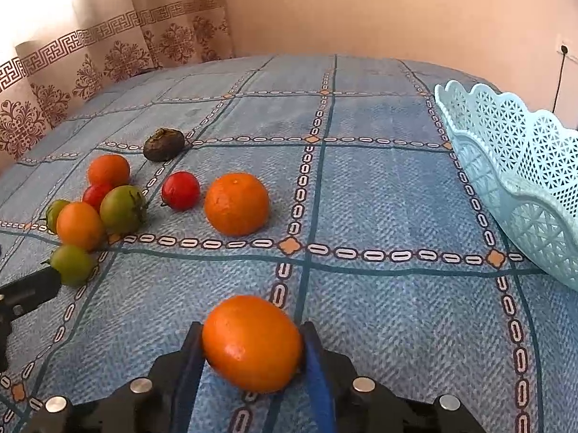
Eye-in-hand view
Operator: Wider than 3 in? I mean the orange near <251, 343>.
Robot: Nope.
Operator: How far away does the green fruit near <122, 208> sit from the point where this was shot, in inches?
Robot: 7.1 in.
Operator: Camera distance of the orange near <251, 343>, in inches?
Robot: 3.9 in.
